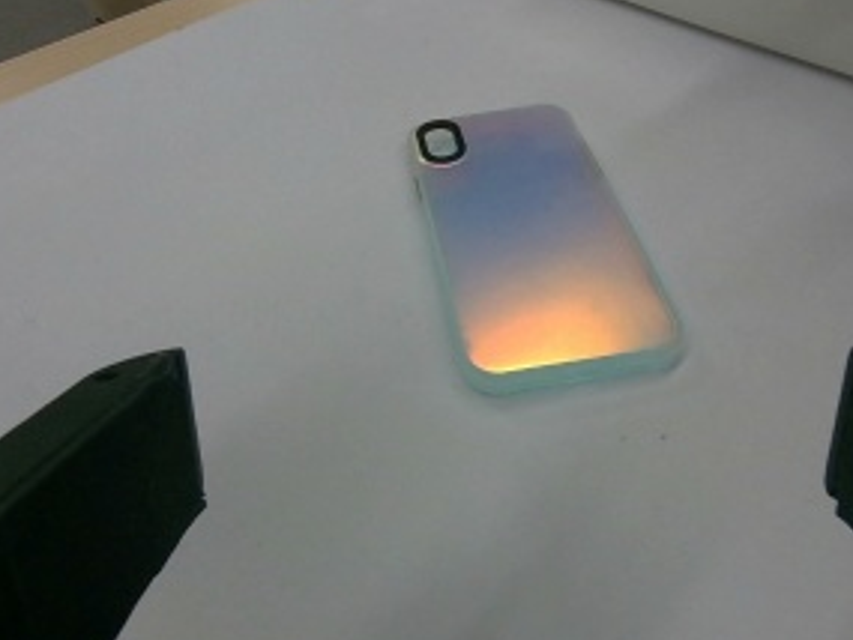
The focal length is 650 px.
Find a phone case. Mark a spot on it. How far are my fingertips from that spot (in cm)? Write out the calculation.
Where the fingertips would meet: at (516, 366), depth: about 11.4 cm
Phone case: at (561, 309), depth: about 22.9 cm
Forward = object depth - fingertip depth = 22.9 - 11.4 = 11.5 cm
Right of the fingertips: about 2.6 cm
Down from the fingertips: about -1.2 cm
Total distance = sqrt(forward^2 + right^2 + down^2) = sqrt(11.5^2 + 2.6^2 + (-1.2)^2) = 11.9 cm
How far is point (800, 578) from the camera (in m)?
0.170
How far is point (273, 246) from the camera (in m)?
0.257
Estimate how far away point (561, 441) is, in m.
0.198
